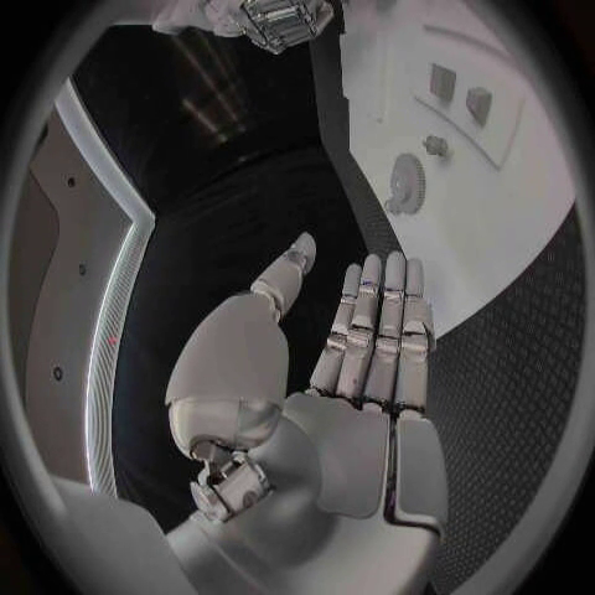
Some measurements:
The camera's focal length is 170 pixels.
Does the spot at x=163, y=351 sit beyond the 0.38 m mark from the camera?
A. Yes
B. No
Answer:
A. Yes
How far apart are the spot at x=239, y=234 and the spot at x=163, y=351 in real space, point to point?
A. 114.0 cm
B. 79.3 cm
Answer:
B. 79.3 cm
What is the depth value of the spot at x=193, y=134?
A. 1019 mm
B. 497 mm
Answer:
A. 1019 mm
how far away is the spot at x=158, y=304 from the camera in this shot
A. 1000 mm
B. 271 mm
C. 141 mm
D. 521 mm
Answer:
A. 1000 mm
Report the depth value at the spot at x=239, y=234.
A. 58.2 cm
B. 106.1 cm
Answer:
B. 106.1 cm
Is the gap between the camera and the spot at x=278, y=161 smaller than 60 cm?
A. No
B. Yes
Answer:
A. No
